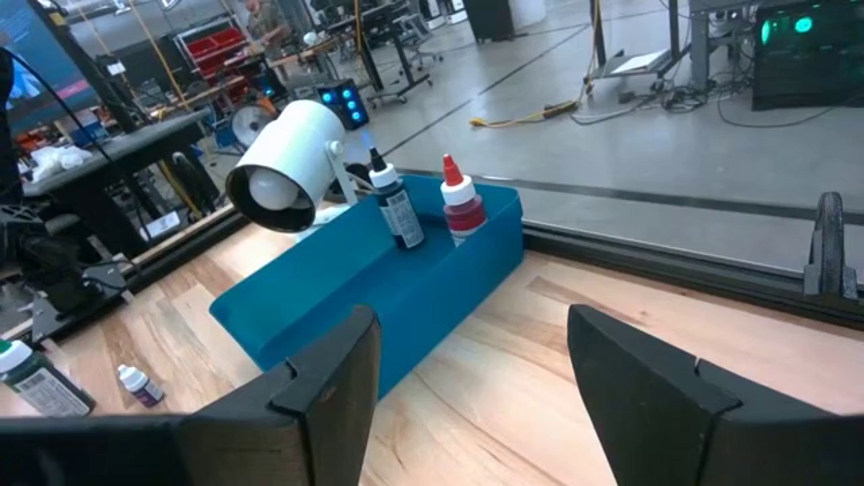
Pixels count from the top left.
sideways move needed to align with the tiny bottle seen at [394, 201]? 5.3cm left
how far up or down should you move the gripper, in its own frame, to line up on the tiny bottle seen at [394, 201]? 6.5cm down
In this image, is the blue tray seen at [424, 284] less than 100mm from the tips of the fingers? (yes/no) no
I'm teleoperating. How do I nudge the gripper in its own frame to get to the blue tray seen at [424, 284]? 1.8cm left, 8.6cm down and 20.0cm forward
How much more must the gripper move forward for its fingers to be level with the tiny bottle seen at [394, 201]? 36.0cm
